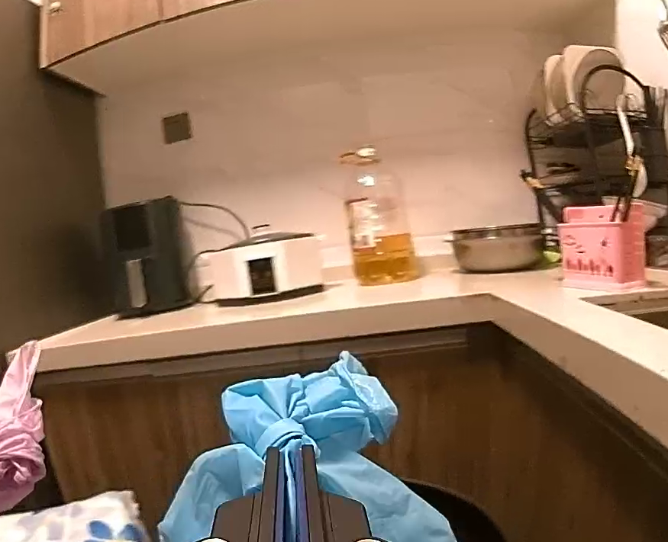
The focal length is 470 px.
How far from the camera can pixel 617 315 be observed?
0.464 meters

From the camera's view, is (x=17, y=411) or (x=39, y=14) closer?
(x=17, y=411)

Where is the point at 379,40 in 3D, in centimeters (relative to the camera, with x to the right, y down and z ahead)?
(15.2, -71.4, 130.5)

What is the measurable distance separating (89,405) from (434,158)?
1112mm

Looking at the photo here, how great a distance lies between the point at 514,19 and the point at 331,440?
1.436 metres

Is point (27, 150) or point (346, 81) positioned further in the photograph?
point (346, 81)

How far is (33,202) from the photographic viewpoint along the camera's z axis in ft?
3.234

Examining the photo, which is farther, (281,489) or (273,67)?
(273,67)

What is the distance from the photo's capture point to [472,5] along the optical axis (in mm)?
1104

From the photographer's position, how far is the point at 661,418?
10.01 inches

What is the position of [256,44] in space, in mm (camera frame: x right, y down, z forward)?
(-209, -677, 1244)

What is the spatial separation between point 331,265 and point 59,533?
103.7cm

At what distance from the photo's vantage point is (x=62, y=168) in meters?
1.135

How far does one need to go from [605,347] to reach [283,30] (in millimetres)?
1174

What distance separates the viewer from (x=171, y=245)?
3.869ft

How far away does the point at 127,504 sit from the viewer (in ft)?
1.575

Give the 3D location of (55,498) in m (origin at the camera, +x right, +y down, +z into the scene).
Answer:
(-0.647, 0.513, 0.841)

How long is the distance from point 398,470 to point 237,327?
398 mm

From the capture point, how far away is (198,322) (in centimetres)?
85.4

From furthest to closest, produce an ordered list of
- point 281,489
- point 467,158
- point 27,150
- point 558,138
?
point 467,158 > point 558,138 > point 27,150 > point 281,489

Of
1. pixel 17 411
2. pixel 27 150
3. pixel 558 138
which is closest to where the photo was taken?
pixel 17 411

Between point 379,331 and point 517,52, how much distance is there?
1080 mm

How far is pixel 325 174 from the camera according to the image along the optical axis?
1337mm
